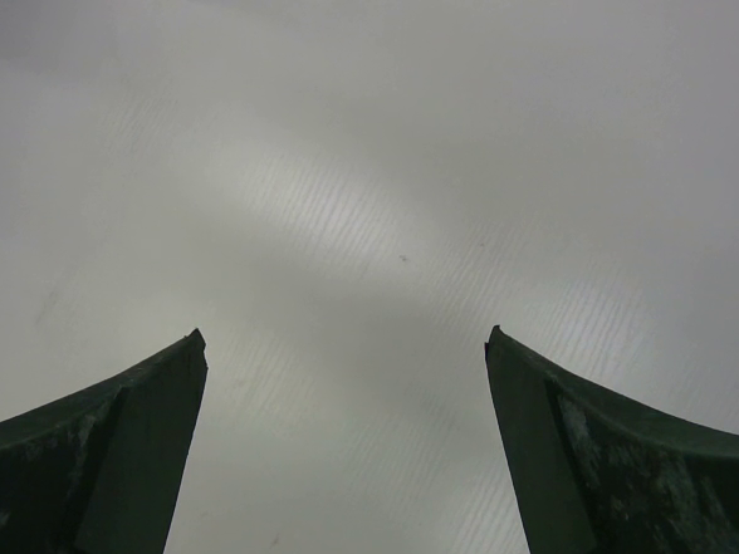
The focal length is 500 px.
[INFO] distance the surface at column 297, row 465 to the surface at column 601, row 532 (m): 0.319
[INFO] distance the surface at column 68, row 456 to the surface at column 339, row 0 (m): 0.403
[INFO] distance the surface at column 107, row 366 to the surface at column 89, row 435 (m): 0.373
[INFO] depth at the surface at column 107, row 366 (m): 0.413
[INFO] measured depth of the surface at column 601, row 532 (m): 0.079
[INFO] deeper of the surface at column 435, row 209 and the surface at column 68, row 456: surface at column 435, row 209
[INFO] closer one (the surface at column 297, row 465, the surface at column 89, row 435): surface at column 89, row 435
